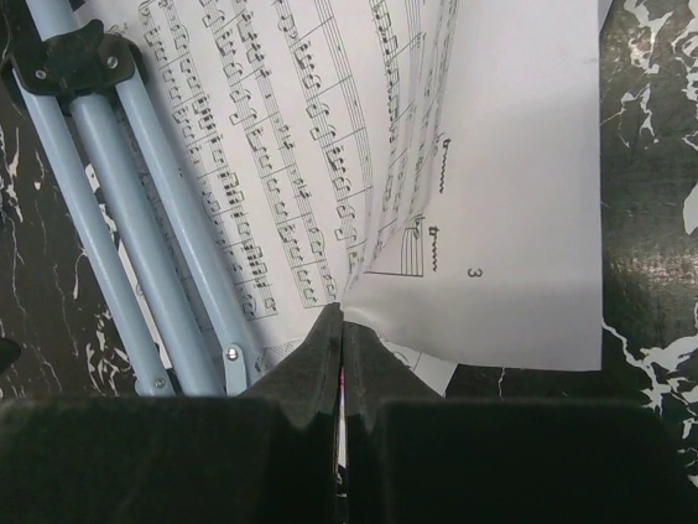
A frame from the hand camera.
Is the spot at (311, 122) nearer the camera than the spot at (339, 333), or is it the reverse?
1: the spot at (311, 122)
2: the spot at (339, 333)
2: the spot at (339, 333)
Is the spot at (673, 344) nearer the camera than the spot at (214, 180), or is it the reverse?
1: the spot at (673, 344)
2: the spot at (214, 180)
1: the spot at (673, 344)
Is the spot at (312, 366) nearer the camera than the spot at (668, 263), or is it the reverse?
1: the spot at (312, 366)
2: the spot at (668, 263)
1: the spot at (312, 366)
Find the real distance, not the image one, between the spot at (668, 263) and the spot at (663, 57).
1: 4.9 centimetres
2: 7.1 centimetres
2: 7.1 centimetres
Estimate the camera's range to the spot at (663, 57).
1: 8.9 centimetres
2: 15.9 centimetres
2: 15.9 centimetres
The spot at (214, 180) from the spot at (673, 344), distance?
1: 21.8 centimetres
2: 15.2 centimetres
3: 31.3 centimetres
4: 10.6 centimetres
1: 21.8 centimetres
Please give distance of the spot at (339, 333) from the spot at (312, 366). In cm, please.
2.2 centimetres
